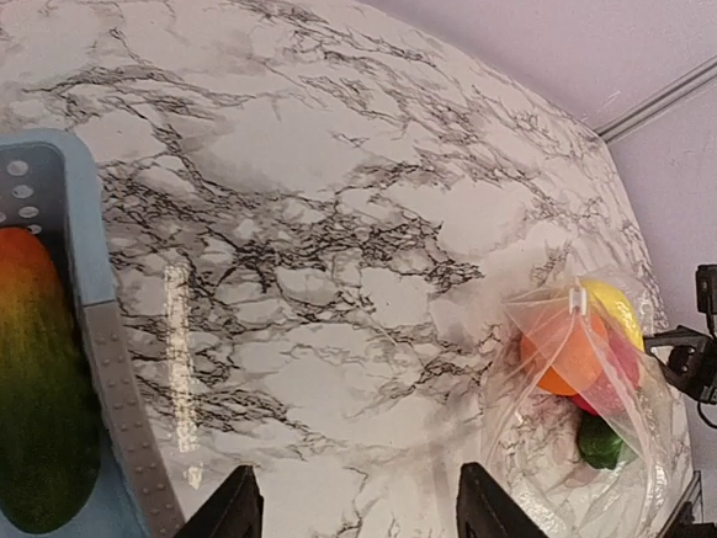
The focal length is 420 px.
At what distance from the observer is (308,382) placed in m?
0.22

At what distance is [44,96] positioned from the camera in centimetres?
18.5

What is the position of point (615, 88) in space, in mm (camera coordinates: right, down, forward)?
(480, -337, 624)

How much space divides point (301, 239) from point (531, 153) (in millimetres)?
370

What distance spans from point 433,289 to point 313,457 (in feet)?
0.49

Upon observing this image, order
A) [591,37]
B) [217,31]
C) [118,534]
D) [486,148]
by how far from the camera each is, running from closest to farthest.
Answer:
[118,534]
[217,31]
[486,148]
[591,37]

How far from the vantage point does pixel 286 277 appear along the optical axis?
0.24 meters

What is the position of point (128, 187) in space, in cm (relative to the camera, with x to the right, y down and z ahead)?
(-12.6, -4.5, 20.1)

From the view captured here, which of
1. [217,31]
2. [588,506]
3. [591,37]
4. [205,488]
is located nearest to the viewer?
[205,488]

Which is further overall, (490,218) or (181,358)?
(490,218)

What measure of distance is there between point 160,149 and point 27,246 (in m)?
0.11

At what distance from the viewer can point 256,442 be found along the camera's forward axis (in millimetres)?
195

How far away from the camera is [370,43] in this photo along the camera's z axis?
1.233 feet

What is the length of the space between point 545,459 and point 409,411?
6.25 inches

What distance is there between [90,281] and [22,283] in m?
0.05

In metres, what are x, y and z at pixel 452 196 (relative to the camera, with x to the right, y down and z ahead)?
(0.082, -0.063, 0.353)

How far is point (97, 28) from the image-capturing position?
21.7cm

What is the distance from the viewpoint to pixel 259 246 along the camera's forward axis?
0.770 feet

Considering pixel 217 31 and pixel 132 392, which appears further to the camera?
pixel 217 31

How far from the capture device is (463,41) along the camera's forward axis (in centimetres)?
49.5

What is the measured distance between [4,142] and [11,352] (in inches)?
2.81

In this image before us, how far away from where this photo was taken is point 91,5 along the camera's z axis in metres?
0.22
